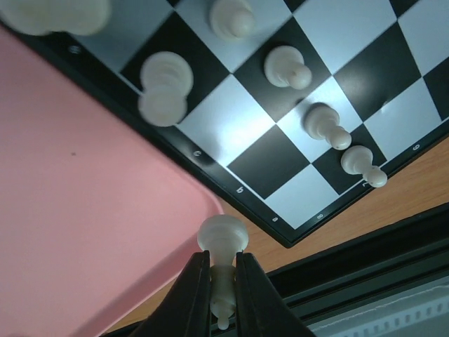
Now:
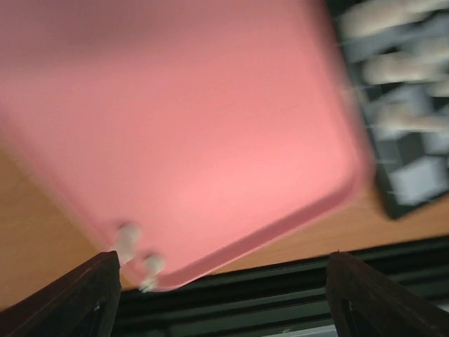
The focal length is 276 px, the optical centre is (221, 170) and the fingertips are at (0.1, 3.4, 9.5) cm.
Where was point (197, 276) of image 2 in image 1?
out of view
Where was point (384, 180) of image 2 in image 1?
[261, 209]
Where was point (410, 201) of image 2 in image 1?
[306, 222]
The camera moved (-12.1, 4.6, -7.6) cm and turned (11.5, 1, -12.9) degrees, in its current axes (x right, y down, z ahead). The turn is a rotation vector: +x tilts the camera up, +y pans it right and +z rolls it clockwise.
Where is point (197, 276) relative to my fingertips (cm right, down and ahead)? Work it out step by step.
Match in image 1: out of view, so can't triangulate
Depth by eye ≈ 24.4 cm
Right of the camera ≈ -2.2 cm
Down from the camera ≈ 9.5 cm
From the fingertips = (right, down, depth) - fingertips = (-2.2, 9.5, 24.4) - (0.1, 3.4, 9.5) = (-2.3, 6.1, 14.9) cm
Between the fingers? no
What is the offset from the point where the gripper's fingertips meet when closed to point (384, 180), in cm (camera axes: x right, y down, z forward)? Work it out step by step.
Match in image 1: (261, 209)
Lens distortion: small
Corrected for the turn = (261, 209) rotated by (-11.5, -1, 12.9) degrees = (241, 275)
Disparity in x = 241 - 384 = -143 px
Pixels from centre = 241 - 221 = 20 px
Depth = (focal length × move right - pixels from centre × move ahead) / disparity = (276 × (-12.1) - 20 × (-7.6)) / (-143) = (-3339.6 - (-152)) / (-143) = -3187.6 / (-143) = 22.3 cm
Right of the camera ≈ 13.3 cm
Down from the camera ≈ 0.9 cm
From the fingertips = (right, down, depth) - fingertips = (13.3, 0.9, 22.3) - (0.1, 3.4, 9.5) = (13.2, -2.5, 12.8) cm
Between the fingers? no
